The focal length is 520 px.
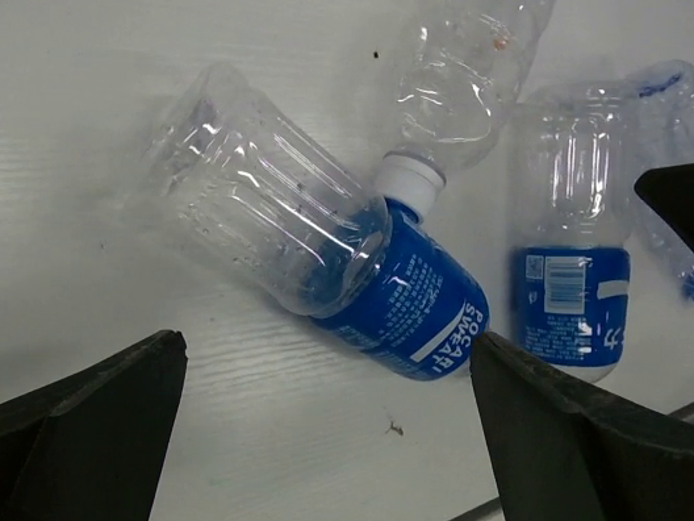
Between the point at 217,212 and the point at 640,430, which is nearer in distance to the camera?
the point at 640,430

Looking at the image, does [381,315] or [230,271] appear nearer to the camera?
[381,315]

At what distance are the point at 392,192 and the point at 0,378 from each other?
175 millimetres

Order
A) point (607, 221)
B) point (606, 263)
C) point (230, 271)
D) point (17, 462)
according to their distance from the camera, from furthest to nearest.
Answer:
point (607, 221) > point (606, 263) > point (230, 271) > point (17, 462)

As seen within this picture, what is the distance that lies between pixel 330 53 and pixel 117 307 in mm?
157

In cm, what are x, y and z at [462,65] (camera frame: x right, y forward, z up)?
(5.2, 23.6, 8.8)

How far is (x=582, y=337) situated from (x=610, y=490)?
0.788 feet

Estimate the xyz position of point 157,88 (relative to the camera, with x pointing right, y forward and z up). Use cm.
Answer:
(-7.9, 21.8, 7.2)

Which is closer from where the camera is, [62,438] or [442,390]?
[62,438]

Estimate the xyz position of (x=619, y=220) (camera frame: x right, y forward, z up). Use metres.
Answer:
(0.209, 0.394, 0.031)

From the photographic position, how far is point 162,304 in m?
0.221

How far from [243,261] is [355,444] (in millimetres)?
136

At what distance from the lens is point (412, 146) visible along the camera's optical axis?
0.243 metres

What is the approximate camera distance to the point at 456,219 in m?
0.307

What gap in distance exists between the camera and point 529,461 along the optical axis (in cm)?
10.3

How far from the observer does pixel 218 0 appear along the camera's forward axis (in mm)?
230

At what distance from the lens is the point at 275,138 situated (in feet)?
0.644

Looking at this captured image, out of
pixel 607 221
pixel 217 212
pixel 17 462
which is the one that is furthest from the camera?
pixel 607 221

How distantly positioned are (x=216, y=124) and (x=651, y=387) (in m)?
0.423

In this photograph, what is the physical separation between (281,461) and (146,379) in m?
0.152

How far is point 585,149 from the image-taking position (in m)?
0.368

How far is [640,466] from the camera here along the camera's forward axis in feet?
0.208

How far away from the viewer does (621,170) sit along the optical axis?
0.385m
